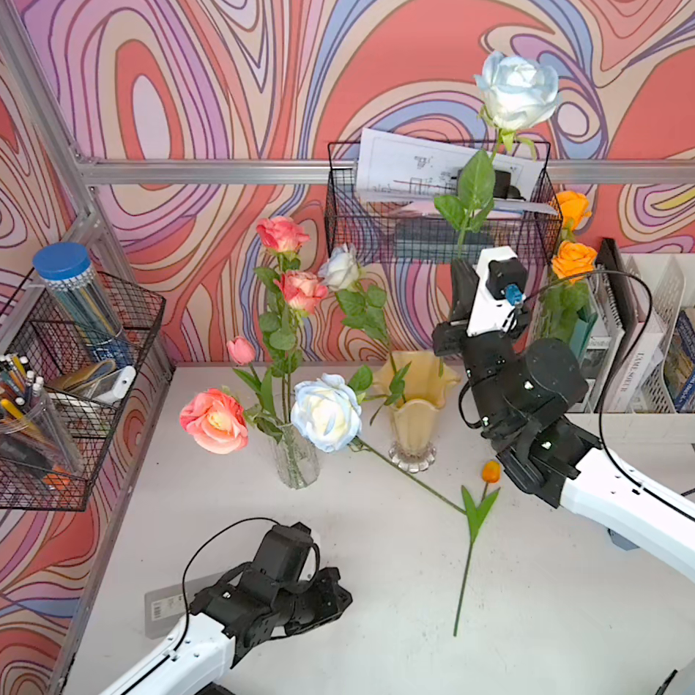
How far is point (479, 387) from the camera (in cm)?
56.7
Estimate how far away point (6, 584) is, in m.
0.78
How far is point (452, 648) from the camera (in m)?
0.84
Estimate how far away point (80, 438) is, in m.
0.77
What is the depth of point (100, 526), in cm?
101.1
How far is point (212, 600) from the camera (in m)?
0.60
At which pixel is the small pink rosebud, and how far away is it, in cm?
(243, 352), 82.1 cm
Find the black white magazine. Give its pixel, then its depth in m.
(616, 281), 0.941 m
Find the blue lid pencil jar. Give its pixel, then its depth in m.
(69, 272), 0.708 m
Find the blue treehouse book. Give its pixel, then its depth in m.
(688, 362), 1.024 m
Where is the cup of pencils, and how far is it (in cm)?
(14, 411), 60.0 cm
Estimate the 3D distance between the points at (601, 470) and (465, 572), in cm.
45.5
